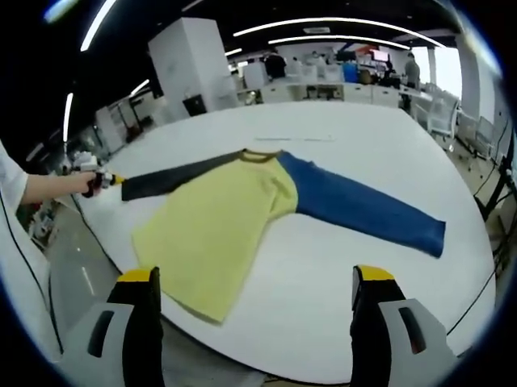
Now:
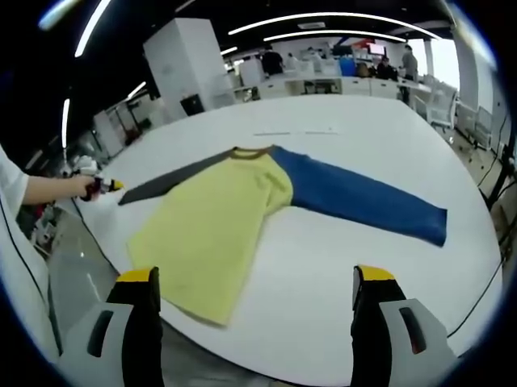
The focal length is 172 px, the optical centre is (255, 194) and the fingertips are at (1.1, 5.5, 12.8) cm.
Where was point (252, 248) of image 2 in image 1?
[253, 250]
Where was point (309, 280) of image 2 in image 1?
[309, 284]
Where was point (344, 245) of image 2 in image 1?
[345, 252]
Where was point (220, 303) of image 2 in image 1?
[219, 301]
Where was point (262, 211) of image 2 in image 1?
[265, 216]
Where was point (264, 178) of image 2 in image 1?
[270, 183]
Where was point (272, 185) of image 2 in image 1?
[277, 190]
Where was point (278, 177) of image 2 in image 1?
[284, 183]
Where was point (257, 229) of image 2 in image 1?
[259, 232]
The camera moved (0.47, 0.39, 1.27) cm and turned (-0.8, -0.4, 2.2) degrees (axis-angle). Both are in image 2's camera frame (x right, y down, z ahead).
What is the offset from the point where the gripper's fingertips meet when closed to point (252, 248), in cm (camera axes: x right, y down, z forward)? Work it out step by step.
In image 1: (253, 250)
Lens distortion: small
With the camera's turn undone = (253, 250) rotated by (0.8, 0.4, -2.2) degrees = (256, 247)
Shift in x = 256 − 252 = 4 px, too small to triangulate
Depth by eye ≈ 24.1 cm
Right of the camera ≈ -0.5 cm
Down from the camera ≈ 7.9 cm
From the fingertips = (right, down, depth) − fingertips = (-0.5, 7.9, 24.1) − (1.1, 5.5, 12.8) = (-1.6, 2.4, 11.3) cm
Between the fingers? no
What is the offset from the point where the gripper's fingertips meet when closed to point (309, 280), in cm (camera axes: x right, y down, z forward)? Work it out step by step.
In image 1: (309, 284)
Lens distortion: too large to triangulate
Depth by eye ≈ 18.8 cm
Right of the camera ≈ 6.8 cm
Down from the camera ≈ 10.9 cm
From the fingertips = (right, down, depth) − fingertips = (6.8, 10.9, 18.8) − (1.1, 5.5, 12.8) = (5.7, 5.4, 6.0) cm
Between the fingers? no
